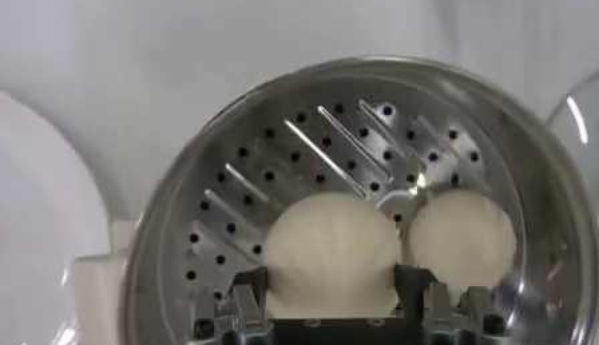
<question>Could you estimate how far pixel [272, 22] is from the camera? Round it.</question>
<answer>About 44 cm</answer>
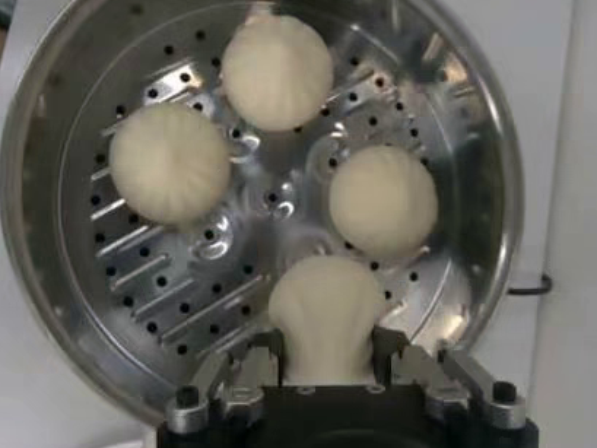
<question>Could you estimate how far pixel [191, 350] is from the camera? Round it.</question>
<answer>About 32 cm</answer>
